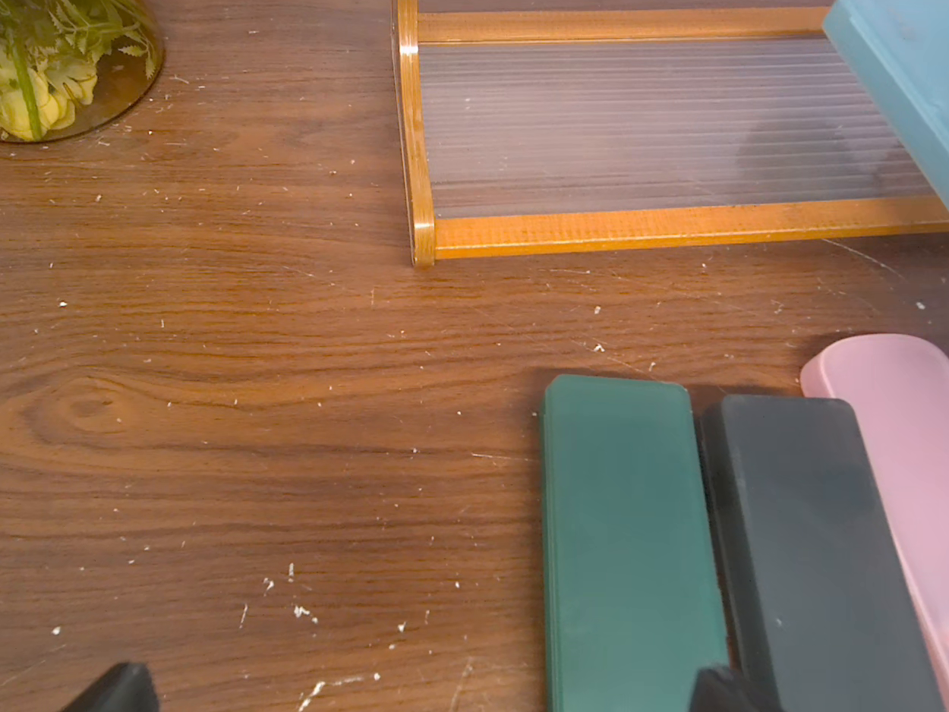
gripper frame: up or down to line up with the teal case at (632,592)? down
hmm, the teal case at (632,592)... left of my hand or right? right
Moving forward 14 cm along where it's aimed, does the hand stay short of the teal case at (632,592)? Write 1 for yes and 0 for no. 0
